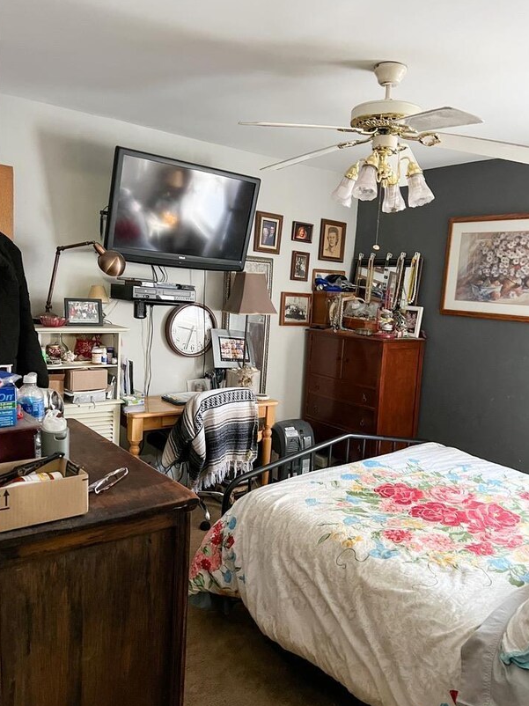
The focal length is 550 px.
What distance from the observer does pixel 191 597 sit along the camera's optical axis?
2442 mm

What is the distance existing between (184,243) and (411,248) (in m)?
1.82

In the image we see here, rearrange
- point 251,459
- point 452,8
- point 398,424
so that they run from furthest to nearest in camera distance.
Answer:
point 398,424 → point 251,459 → point 452,8

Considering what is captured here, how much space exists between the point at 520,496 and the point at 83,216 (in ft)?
9.55

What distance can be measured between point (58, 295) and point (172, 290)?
69 centimetres

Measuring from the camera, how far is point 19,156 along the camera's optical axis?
3.21 metres

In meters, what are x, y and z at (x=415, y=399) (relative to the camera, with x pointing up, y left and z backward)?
(-0.35, -1.15, -4.23)

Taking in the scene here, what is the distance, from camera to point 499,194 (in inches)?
148

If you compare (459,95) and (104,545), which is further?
(459,95)

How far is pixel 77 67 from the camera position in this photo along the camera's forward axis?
262 cm

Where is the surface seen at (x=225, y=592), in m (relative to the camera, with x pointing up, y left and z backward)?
(-1.01, 0.16, -2.32)

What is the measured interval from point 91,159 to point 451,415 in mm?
3041

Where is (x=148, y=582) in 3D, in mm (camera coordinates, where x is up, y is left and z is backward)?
(-533, 270, -1284)

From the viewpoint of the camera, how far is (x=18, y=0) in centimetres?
201

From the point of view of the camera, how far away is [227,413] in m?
3.31

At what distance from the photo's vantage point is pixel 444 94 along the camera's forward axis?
265cm

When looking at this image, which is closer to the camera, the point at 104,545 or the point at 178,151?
the point at 104,545

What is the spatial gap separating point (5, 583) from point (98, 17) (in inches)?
78.1

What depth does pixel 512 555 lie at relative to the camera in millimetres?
1926

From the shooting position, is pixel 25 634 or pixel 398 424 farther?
pixel 398 424

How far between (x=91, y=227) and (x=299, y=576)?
2518 mm

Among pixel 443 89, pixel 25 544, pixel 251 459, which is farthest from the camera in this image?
pixel 251 459

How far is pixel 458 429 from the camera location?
4.07m
